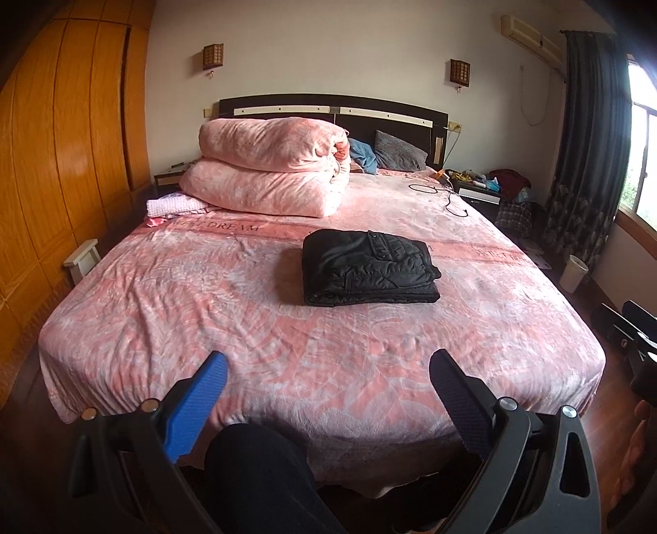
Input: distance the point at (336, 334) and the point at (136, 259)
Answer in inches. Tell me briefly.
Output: That's roughly 26.2 in.
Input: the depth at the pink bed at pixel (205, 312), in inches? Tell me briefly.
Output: About 19.0 in from the camera.
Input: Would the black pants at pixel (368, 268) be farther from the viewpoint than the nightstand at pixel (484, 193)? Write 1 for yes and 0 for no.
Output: 0
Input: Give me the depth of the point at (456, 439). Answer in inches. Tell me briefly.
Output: I'd estimate 13.5 in.
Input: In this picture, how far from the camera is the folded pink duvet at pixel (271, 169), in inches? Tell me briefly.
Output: Its depth is about 33.2 in.
